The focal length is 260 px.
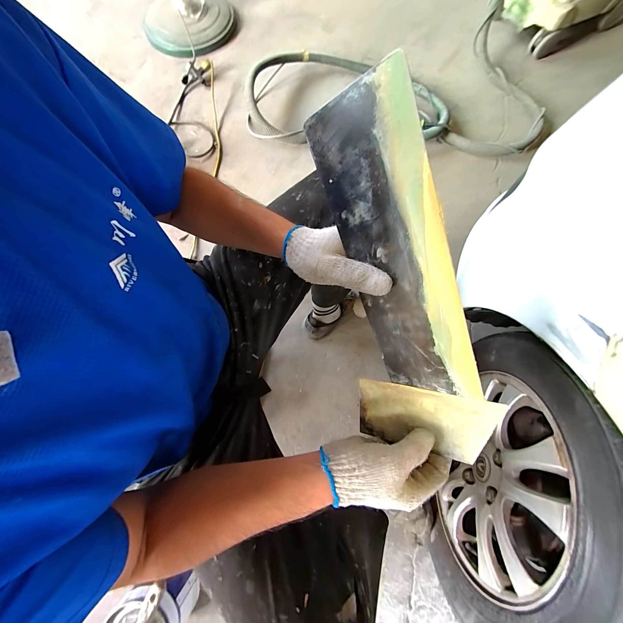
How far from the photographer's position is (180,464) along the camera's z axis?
379 mm

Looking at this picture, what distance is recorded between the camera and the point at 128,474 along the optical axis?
0.247m

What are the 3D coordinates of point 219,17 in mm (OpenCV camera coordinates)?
(-415, -1325, 1178)

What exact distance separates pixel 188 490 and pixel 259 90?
4.438 ft

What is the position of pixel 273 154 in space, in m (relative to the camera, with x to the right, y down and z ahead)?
(-0.153, -0.633, 1.054)

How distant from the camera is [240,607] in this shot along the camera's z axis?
29.5 cm

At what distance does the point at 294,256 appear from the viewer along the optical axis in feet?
0.917

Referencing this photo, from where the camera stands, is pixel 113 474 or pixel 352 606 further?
pixel 352 606

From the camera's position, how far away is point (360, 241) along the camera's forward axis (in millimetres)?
243

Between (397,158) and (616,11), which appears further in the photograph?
(616,11)

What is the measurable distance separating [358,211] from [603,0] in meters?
1.867

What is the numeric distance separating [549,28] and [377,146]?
161.0cm

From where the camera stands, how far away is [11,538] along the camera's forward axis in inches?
6.07

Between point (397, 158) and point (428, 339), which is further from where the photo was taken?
point (428, 339)

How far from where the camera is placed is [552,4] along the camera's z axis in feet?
3.365

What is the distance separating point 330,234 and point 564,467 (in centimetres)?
46.9

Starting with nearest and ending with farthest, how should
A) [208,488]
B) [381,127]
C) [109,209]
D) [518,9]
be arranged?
[381,127] < [109,209] < [208,488] < [518,9]

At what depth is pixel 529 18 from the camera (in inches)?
42.84

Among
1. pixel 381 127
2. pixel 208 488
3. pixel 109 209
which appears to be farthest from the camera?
pixel 208 488

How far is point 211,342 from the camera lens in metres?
0.349

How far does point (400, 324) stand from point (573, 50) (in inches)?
74.75

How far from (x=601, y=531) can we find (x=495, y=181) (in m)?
1.122

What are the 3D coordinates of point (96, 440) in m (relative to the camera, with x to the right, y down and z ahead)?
(-0.161, 0.097, 0.196)
